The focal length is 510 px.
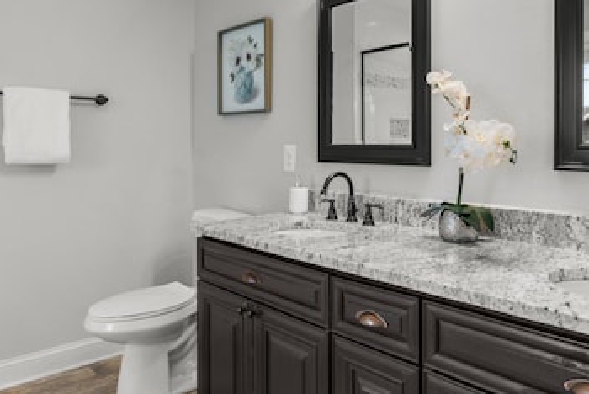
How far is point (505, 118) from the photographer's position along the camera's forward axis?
5.12 feet

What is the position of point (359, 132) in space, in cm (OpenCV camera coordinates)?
(28, -27, 209)

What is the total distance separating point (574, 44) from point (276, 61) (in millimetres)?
1516

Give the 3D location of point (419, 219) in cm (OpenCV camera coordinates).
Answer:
(47, 8, 185)

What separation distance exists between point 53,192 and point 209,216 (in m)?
0.83

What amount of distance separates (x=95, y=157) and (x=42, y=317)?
2.80ft

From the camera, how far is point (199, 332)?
2.09m

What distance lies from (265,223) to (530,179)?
40.5 inches

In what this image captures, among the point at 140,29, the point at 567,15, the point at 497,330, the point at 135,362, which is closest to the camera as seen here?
the point at 497,330

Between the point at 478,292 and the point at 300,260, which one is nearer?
the point at 478,292

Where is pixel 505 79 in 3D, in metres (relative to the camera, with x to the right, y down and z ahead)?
(0.69, -0.38, 1.55)

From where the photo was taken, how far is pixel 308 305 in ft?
5.01

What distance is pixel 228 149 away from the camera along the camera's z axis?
2.95 meters

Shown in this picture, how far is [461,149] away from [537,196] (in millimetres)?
304

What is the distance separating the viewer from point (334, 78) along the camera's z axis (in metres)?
2.18

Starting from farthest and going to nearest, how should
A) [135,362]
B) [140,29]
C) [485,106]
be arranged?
[140,29]
[135,362]
[485,106]

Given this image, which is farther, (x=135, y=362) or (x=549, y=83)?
(x=135, y=362)

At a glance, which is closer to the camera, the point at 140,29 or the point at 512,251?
the point at 512,251

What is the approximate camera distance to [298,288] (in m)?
1.56

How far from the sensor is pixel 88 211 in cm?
296

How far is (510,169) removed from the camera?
1573 mm

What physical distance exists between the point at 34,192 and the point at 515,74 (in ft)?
7.89

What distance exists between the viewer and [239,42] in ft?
9.07
